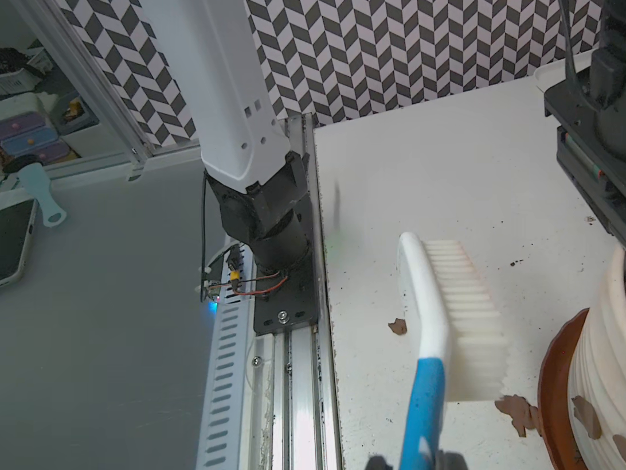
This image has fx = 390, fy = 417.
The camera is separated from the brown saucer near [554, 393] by 29.4 cm.
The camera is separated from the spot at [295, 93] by 65.3 cm.
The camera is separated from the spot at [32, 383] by 46.6 cm.
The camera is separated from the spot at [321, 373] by 37.7 cm.
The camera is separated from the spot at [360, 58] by 61.6 cm.
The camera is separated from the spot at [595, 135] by 16.1 cm.
